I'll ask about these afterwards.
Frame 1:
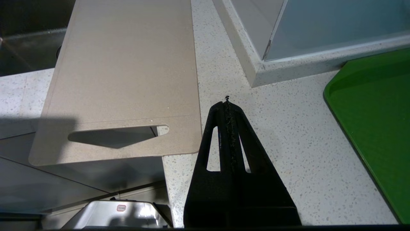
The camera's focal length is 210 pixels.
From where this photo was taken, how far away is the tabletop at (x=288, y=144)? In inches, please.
12.5
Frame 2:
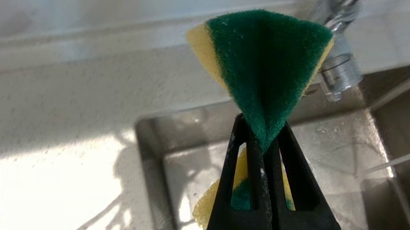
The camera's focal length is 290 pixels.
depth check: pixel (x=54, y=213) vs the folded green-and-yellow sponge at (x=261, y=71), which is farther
pixel (x=54, y=213)
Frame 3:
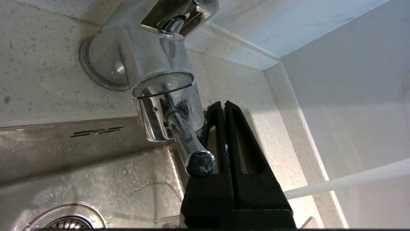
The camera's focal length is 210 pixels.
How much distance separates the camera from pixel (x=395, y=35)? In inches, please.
14.9
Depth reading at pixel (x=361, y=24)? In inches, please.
16.0
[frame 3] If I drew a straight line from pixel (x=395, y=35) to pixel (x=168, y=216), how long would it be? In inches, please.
21.6
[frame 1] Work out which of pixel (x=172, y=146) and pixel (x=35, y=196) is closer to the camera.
pixel (x=172, y=146)
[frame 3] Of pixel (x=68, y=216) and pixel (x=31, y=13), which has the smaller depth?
pixel (x=31, y=13)
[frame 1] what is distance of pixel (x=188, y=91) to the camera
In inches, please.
14.3
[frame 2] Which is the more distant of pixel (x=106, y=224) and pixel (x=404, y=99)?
pixel (x=404, y=99)
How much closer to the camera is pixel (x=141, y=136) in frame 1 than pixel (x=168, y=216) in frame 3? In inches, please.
3.3
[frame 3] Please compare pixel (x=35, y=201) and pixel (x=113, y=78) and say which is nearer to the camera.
pixel (x=113, y=78)
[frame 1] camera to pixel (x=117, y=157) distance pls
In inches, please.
11.8
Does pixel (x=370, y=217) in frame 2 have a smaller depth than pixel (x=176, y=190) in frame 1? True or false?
false
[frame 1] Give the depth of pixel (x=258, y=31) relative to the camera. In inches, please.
12.3
